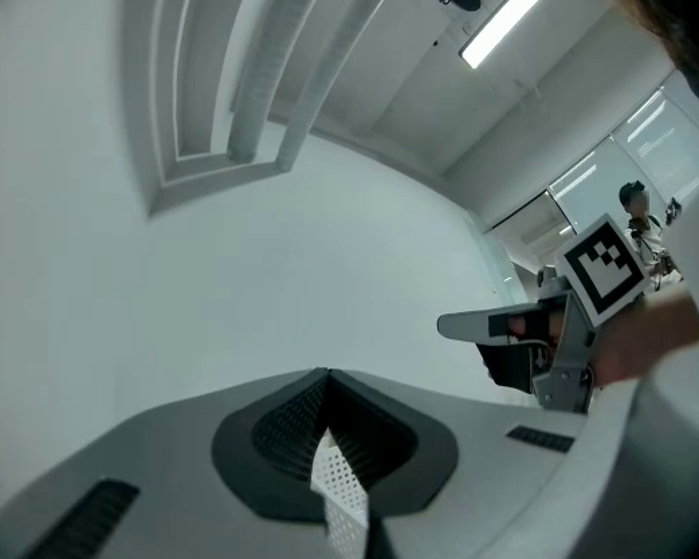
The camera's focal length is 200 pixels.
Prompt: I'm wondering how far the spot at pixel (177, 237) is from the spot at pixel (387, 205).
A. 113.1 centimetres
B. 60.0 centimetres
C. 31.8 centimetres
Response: A

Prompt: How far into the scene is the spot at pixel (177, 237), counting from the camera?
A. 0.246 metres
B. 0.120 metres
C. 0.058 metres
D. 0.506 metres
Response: D

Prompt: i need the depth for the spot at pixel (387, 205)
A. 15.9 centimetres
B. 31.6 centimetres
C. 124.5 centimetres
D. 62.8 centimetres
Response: C

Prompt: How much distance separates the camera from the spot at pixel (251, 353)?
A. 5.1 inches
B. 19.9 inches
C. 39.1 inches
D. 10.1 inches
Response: B

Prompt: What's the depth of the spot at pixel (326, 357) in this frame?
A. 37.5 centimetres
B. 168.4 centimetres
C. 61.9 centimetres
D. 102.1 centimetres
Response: C

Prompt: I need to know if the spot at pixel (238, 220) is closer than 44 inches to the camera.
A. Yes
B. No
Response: A

